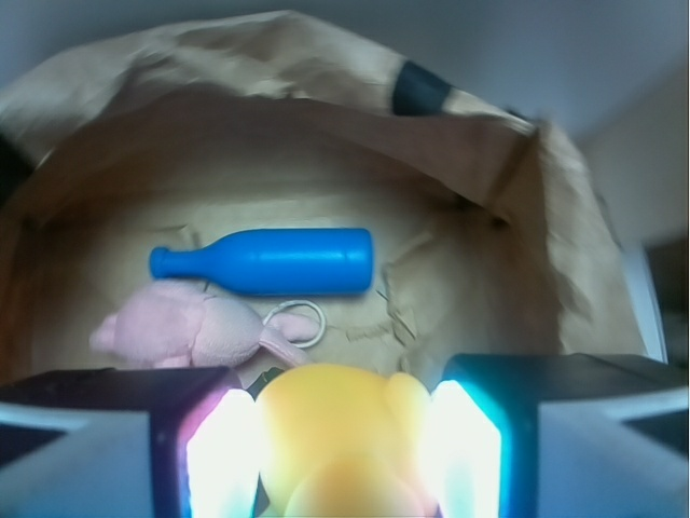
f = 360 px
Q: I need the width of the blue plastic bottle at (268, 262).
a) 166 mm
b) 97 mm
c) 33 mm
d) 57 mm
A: c)
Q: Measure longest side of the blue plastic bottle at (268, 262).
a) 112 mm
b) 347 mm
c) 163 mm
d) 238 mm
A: a)
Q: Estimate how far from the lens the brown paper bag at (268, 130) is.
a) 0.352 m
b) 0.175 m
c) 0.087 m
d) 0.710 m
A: b)
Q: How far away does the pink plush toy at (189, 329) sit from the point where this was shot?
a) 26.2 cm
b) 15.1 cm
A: b)
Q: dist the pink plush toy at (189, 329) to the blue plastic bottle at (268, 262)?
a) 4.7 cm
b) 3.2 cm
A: a)
